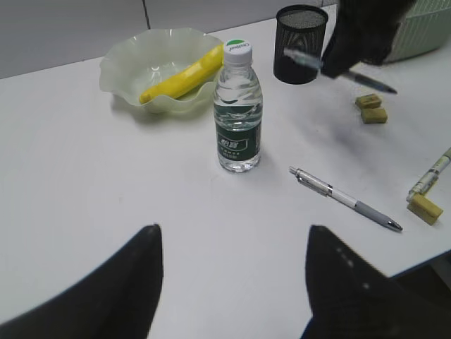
Q: If the gripper were directly over the yellow eraser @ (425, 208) but should be over the bottle @ (238, 99), which way should it shift to correct the error, left or right?
A: Left
Q: Which direction, right or left, would you tug the yellow eraser to get it nearer the middle of the image?
A: Left
